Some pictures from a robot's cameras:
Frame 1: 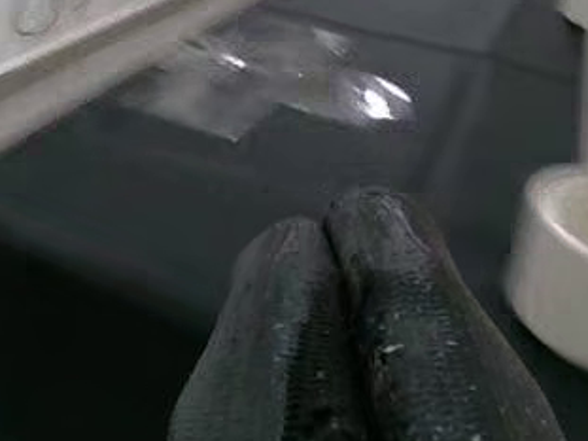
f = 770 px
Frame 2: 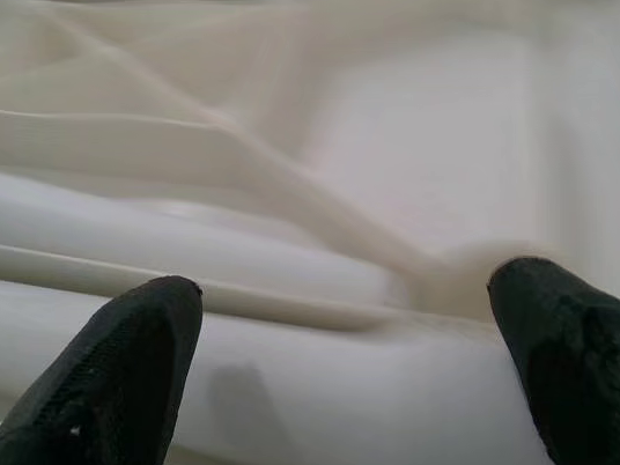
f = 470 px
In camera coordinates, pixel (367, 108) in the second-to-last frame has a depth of 441 mm.
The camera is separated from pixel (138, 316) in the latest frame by 78 mm.
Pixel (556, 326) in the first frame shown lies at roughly 270 mm from the camera.
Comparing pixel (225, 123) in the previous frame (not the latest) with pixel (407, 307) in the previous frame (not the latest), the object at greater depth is pixel (225, 123) in the previous frame (not the latest).
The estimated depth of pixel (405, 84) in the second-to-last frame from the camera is 474 mm.
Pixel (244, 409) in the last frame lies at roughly 115 mm from the camera.
